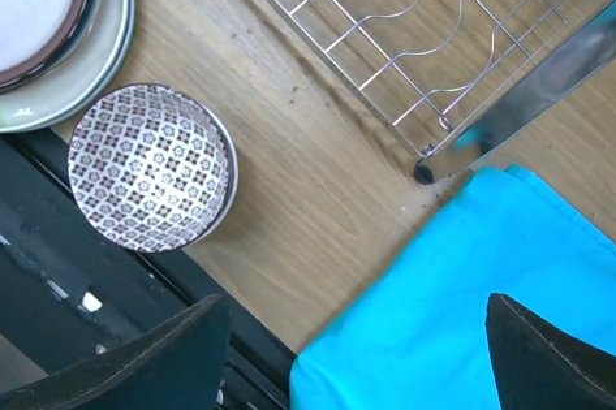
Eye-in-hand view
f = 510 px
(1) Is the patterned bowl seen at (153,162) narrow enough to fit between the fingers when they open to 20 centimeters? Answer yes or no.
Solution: yes
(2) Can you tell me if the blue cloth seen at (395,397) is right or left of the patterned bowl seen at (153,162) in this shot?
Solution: right
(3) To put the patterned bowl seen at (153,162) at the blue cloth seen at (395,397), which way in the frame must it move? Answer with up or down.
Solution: down
